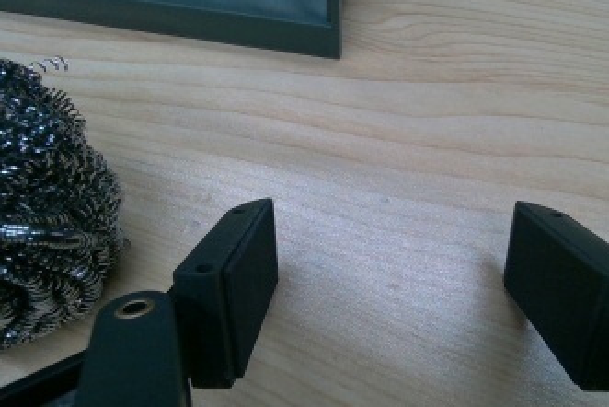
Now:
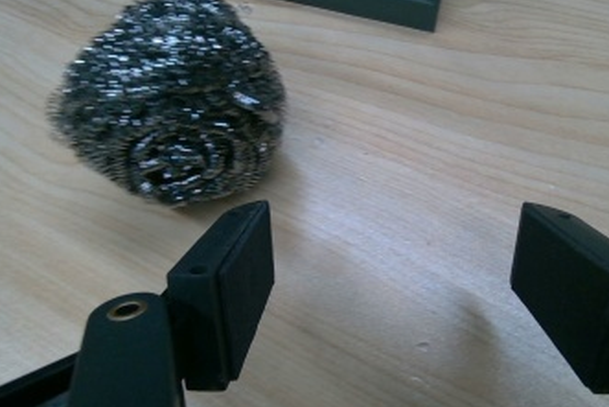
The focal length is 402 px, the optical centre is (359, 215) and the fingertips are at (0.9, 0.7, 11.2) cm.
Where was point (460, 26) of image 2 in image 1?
[372, 48]
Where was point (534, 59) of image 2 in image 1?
[461, 83]
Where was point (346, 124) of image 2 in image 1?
[228, 194]
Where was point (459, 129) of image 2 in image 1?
[372, 187]
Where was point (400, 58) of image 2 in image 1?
[299, 96]
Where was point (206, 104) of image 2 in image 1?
out of view
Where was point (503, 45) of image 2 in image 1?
[423, 68]
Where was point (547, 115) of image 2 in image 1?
[480, 155]
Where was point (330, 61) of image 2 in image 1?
[211, 109]
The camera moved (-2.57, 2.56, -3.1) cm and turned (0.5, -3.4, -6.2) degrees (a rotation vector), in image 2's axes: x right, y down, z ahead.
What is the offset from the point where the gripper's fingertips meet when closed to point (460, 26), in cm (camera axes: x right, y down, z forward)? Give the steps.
Same point in image 1: (372, 48)
Lens distortion: small
Corrected for the turn = (372, 48) rotated by (-0.5, 3.4, 6.2) degrees = (414, 55)
Shift in x = 414 - 460 = -46 px
Pixels from centre = 414 - 359 = 55 px
Depth = (focal length × move right - pixels from centre × move ahead) / shift = (402 × (-2.57) - 55 × (-3.1)) / (-46) = (-1033.14 - (-170.5)) / (-46) = -862.64 / (-46) = 18.8 cm
Right of the camera = (x - centre x) × depth / focal length = (460 - 359) × 18.8 / 402 = 4.7 cm
Down from the camera = (y - centre y) × depth / focal length = (26 - 215) × 18.8 / 402 = -8.8 cm
From the fingertips = (right, down, depth) - fingertips = (4.7, -8.8, 18.8) - (0.9, 0.7, 11.2) = (3.8, -9.5, 7.6) cm
Between the fingers? no
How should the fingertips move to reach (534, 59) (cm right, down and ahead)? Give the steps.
Same point in image 1: (461, 83)
Lens distortion: small
Corrected for the turn = (461, 83) rotated by (-0.5, 3.4, 6.2) degrees = (500, 98)
Shift in y = 98 - 59 = 39 px
Pixels from centre = 98 - 215 = -117 px
Depth = (focal length × move down - pixels from centre × move ahead) / shift = (402 × 2.56 - (-117) × (-3.1)) / 39 = (1029.12 - 362.7) / 39 = 666.42 / 39 = 17.1 cm
Right of the camera = (x - centre x) × depth / focal length = (534 - 359) × 17.1 / 402 = 7.4 cm
Down from the camera = (y - centre y) × depth / focal length = (59 - 215) × 17.1 / 402 = -6.6 cm
From the fingertips = (right, down, depth) - fingertips = (7.4, -6.6, 17.1) - (0.9, 0.7, 11.2) = (6.5, -7.3, 5.9) cm
Between the fingers? no
